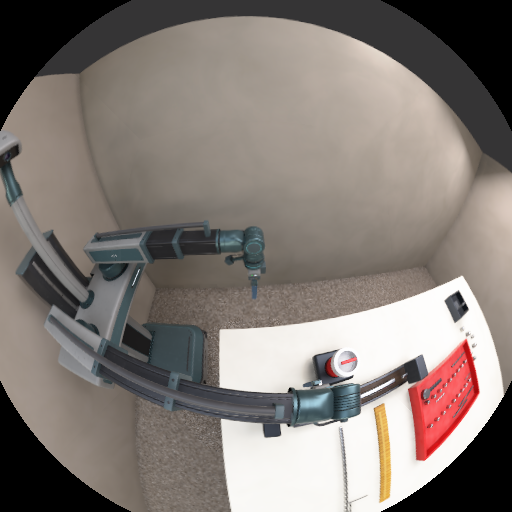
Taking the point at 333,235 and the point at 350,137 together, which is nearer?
the point at 350,137

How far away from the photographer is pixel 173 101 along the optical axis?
1.709ft

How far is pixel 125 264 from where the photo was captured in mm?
558

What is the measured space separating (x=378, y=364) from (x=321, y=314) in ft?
3.16

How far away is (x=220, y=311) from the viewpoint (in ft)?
4.69

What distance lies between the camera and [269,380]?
0.46 meters

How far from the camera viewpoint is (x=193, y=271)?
55.49 inches

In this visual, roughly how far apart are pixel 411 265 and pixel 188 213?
107.25 inches

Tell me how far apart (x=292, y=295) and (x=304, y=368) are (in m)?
1.08

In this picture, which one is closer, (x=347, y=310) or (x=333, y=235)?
(x=333, y=235)

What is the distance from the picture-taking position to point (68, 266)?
0.38m

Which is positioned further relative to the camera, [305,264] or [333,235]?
[305,264]

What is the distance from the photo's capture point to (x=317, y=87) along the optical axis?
0.51 metres

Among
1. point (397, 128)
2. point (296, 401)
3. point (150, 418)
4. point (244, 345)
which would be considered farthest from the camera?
point (150, 418)

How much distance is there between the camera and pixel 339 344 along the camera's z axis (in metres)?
0.54

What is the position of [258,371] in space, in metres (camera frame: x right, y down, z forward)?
(0.008, 0.386, 0.484)

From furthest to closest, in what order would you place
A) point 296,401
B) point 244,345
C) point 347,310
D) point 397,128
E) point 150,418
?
1. point 347,310
2. point 150,418
3. point 397,128
4. point 244,345
5. point 296,401

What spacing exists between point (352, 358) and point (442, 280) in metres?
2.65

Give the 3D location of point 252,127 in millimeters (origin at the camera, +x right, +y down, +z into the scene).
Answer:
(-17, -633, 681)

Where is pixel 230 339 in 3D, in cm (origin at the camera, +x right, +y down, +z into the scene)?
(-9.2, 30.1, 56.5)

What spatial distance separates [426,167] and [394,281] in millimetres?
1390

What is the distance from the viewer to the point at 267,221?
1108 mm

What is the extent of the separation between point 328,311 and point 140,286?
1716 mm
